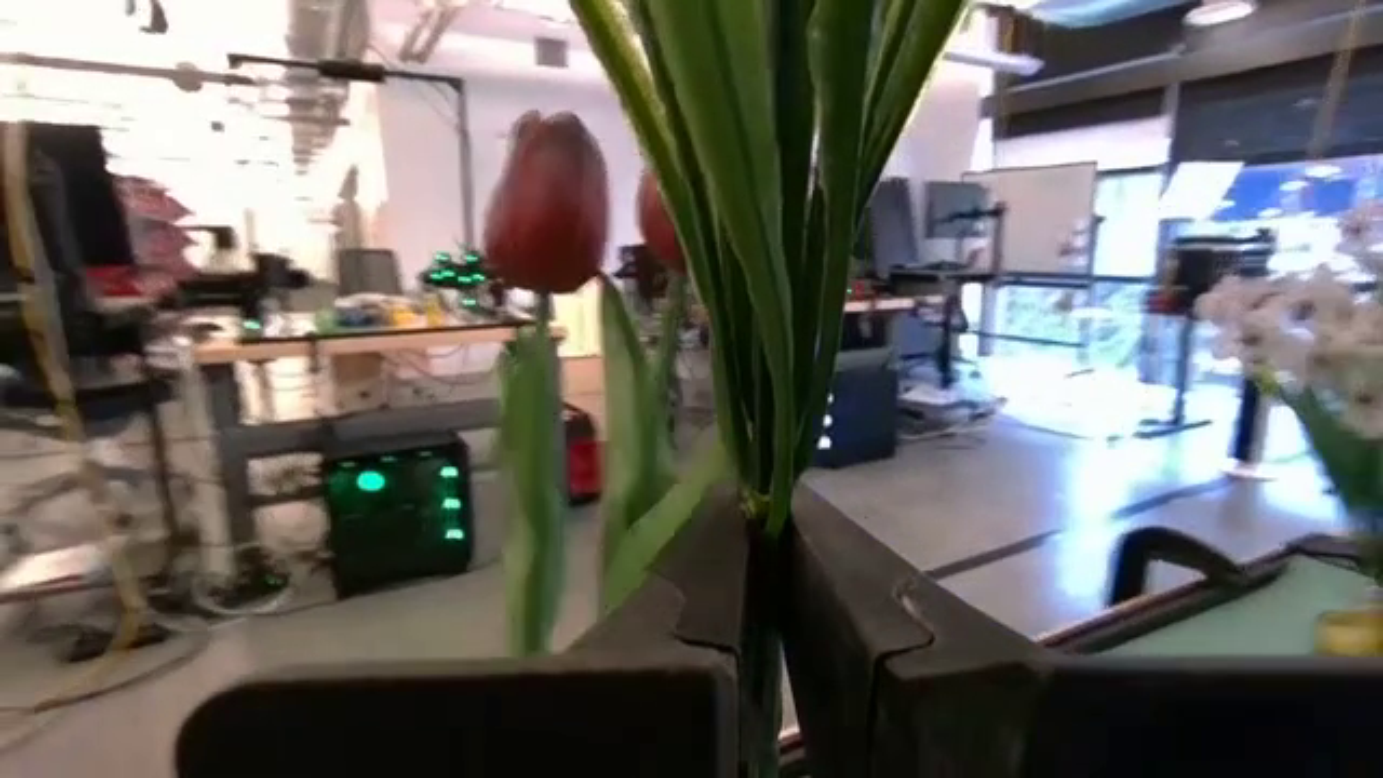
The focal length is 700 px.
* **longest side of the dark red bud:** 0.046 m
* **the dark red bud depth value:** 0.174 m
* **the dark red bud est. width:** 0.029 m
